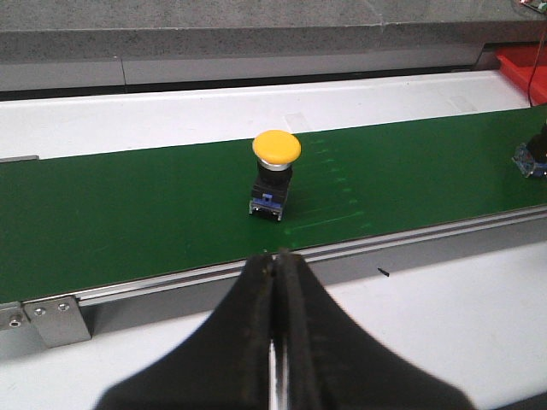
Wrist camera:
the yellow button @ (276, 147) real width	3.6 cm.
